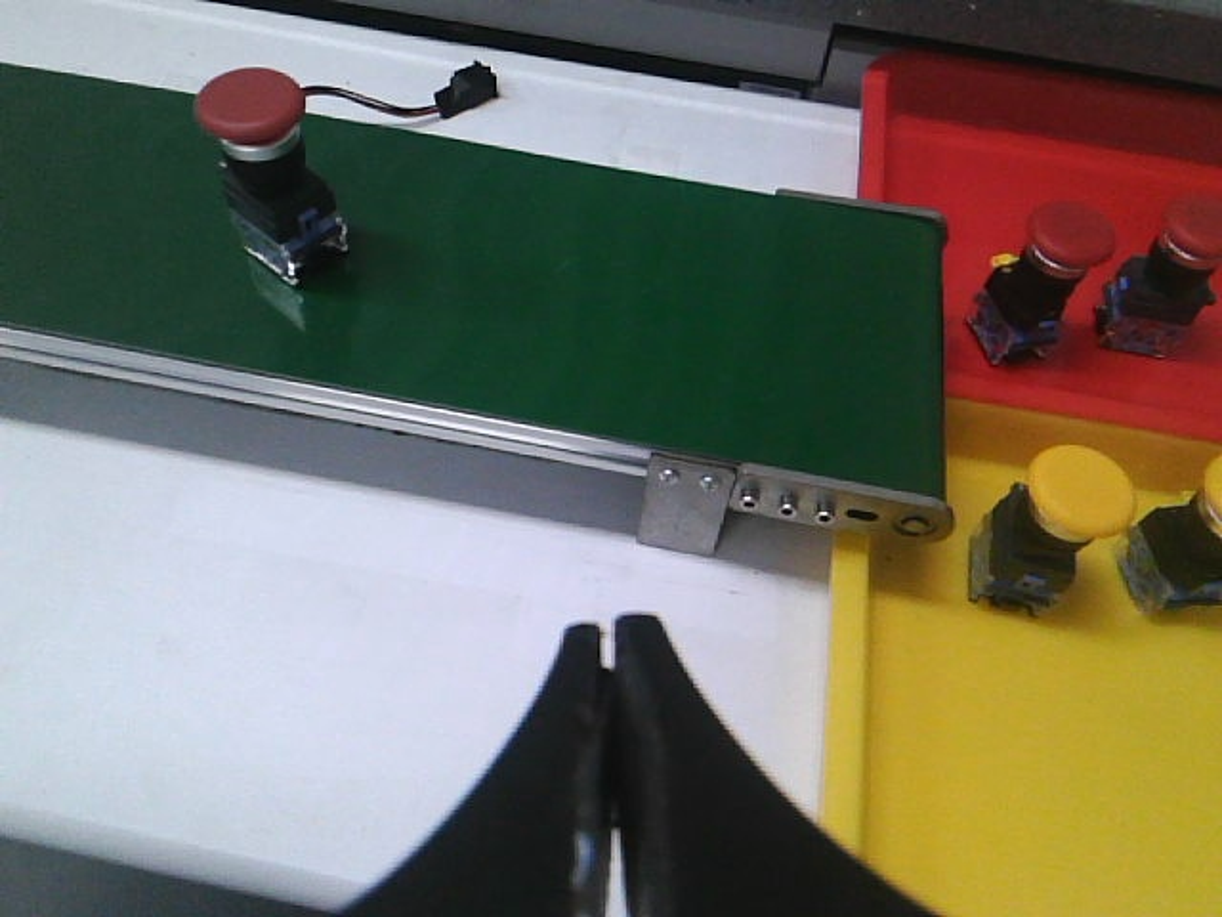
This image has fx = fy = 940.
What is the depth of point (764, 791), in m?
0.076
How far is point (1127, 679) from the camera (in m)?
0.376
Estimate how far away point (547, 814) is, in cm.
7.3
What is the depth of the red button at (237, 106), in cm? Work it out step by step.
True span: about 3.7 cm
Edge pixels: (195, 106), (304, 106)
Span in pixels = 304 - 195 = 109 px
Distance from the camera = focal length * true span / span in pixels = 940 * 3.7 / 109 = 31.9 cm
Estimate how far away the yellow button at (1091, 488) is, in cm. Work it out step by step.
True span: about 3.6 cm
Edge pixels: (1034, 503), (1128, 479)
Span in pixels = sqrt((1128 - 1034)^2 + (503 - 479)^2) = 97 px
Distance from the camera = focal length * true span / span in pixels = 940 * 3.6 / 97 = 34.9 cm
